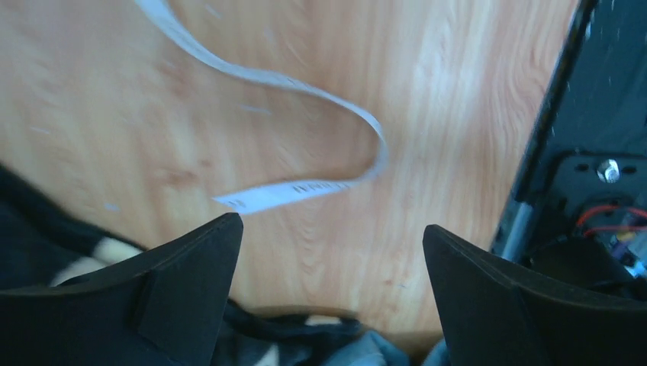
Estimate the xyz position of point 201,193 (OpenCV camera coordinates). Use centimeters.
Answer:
(-11.3, 0.6, 29.2)

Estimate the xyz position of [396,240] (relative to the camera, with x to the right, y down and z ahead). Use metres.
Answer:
(0.062, 0.050, 0.306)

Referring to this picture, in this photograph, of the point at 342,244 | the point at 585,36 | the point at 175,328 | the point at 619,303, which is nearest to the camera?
the point at 619,303

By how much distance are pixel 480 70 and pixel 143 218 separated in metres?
0.314

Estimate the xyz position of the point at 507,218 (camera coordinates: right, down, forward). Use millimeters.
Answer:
(157, 28, 288)

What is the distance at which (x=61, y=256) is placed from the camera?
0.285 metres

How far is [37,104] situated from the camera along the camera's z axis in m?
0.259

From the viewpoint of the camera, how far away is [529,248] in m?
0.288

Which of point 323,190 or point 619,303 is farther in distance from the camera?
point 323,190

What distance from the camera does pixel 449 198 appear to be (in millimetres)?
281

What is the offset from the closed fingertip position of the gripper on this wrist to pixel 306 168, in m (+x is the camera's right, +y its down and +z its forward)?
(-0.018, -0.033, 0.125)

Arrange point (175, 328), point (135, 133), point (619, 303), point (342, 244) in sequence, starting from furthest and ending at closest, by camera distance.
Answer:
point (342, 244)
point (135, 133)
point (175, 328)
point (619, 303)

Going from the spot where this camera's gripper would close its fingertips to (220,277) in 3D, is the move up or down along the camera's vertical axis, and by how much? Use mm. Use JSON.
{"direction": "down", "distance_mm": 21}

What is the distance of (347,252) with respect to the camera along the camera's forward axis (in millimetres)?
316

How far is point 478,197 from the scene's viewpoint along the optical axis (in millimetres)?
279

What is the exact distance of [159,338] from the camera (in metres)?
0.090

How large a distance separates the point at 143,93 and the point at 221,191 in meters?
0.098

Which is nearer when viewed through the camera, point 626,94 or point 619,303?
point 619,303

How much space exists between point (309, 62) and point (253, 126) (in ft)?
0.217

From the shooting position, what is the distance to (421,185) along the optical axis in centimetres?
27.7

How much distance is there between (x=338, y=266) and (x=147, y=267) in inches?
9.89

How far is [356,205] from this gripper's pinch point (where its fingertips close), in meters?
0.143

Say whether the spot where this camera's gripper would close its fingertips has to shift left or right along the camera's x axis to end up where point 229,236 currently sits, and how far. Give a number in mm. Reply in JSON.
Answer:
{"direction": "left", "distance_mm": 45}

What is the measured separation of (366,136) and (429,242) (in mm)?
133

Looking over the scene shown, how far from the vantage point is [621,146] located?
0.248m

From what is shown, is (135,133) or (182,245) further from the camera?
(135,133)
